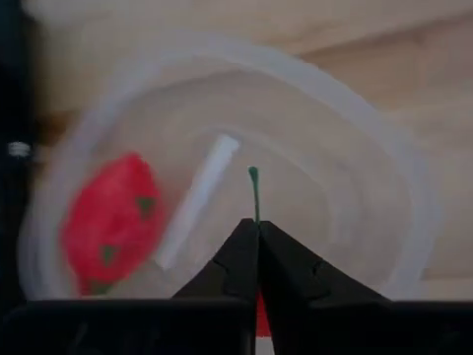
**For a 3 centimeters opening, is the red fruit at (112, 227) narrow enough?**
no

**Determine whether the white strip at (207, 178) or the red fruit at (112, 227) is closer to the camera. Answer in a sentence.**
Of the white strip at (207, 178) and the red fruit at (112, 227), the camera is closer to the red fruit.

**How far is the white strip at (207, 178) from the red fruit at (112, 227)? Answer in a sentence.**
The segment joining the white strip at (207, 178) and the red fruit at (112, 227) has a length of 6.3 centimeters.

